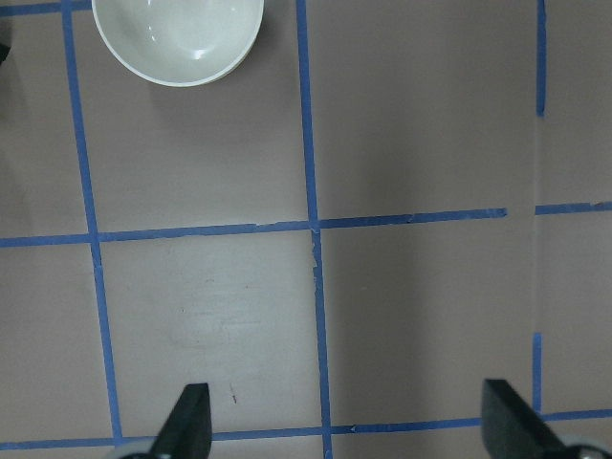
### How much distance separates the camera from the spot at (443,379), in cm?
50.2 cm

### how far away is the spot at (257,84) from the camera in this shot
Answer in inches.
18.2 in

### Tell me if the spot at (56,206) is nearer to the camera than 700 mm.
Yes

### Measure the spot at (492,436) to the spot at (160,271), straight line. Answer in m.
0.414 m

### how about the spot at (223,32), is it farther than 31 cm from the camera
Yes

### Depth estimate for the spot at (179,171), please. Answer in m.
0.473 m

